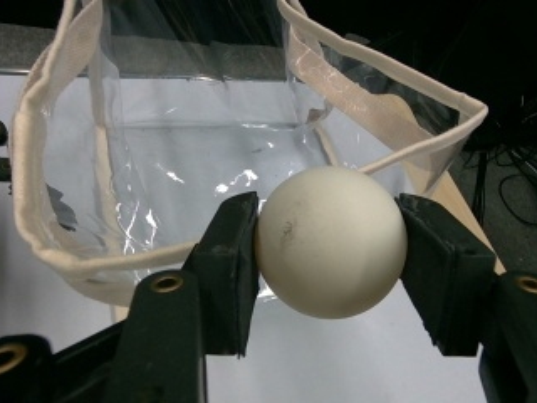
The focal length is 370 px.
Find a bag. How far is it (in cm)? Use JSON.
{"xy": [193, 98], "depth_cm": 41.0}
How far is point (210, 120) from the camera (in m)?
0.401
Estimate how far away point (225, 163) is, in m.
0.382
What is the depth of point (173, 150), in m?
0.370
